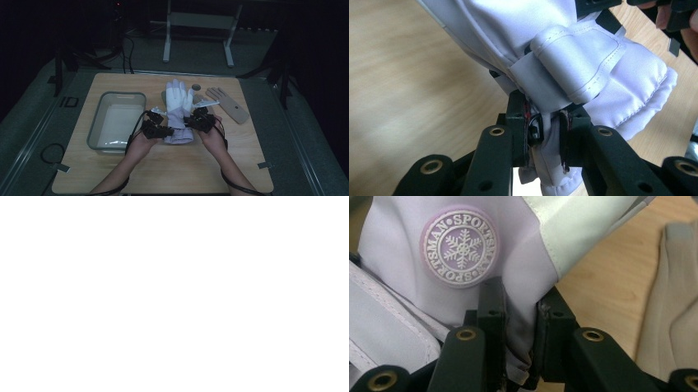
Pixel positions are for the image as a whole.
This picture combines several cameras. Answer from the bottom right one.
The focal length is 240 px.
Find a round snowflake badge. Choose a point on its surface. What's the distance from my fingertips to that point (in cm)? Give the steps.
Where the fingertips would meet: pixel (510, 305), depth ≈ 11.2 cm
Round snowflake badge: pixel (460, 248), depth ≈ 8.4 cm
Forward = object depth - fingertip depth = 8.4 - 11.2 = -2.8 cm
Right of the fingertips ≈ -2.0 cm
Down from the fingertips ≈ -2.2 cm
Distance = sqrt(forward^2 + right^2 + down^2) = sqrt((-2.8)^2 + (-2.0)^2 + (-2.2)^2) = 4.1 cm
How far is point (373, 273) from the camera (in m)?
0.091
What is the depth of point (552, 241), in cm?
8.2
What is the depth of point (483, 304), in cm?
7.8
